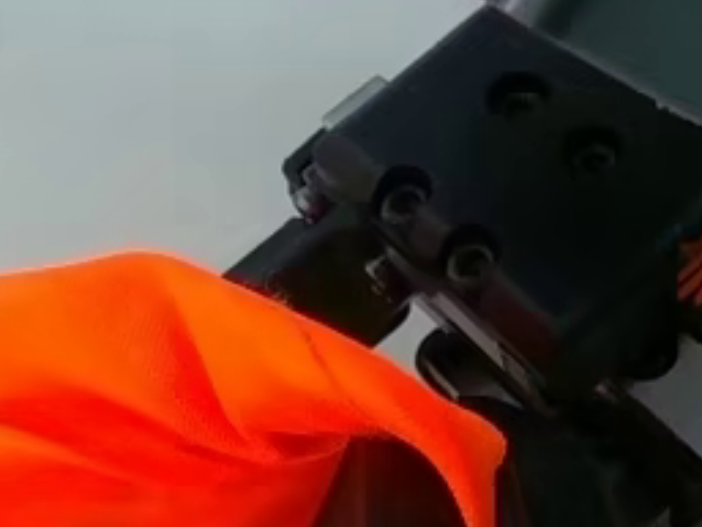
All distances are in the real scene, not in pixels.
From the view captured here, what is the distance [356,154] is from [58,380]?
0.123 feet

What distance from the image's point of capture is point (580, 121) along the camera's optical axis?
0.110 m

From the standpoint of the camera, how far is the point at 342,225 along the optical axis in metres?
0.115

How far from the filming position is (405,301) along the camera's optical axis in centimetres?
11.7

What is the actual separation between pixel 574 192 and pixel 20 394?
0.188ft

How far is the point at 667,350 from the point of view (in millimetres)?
108

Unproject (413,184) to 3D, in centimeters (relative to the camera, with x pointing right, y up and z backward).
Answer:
(0.6, 0.8, -11.2)

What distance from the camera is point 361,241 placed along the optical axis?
0.378ft

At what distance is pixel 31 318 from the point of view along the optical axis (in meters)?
0.102

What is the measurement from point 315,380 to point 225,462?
0.055 feet

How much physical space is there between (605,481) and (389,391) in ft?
0.062

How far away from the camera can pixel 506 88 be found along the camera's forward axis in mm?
115

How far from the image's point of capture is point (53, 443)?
105mm

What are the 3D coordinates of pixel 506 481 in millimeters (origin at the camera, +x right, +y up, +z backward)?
(11, -16, -79)

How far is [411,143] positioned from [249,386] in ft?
0.105

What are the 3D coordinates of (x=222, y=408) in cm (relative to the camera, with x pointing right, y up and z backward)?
(-1.2, -1.3, -9.9)

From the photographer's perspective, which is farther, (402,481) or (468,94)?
(468,94)

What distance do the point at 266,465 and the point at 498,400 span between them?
2.4 centimetres

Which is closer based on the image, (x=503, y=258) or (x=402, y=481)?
(x=402, y=481)

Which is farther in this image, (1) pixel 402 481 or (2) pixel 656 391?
(2) pixel 656 391

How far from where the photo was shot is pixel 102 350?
0.101m
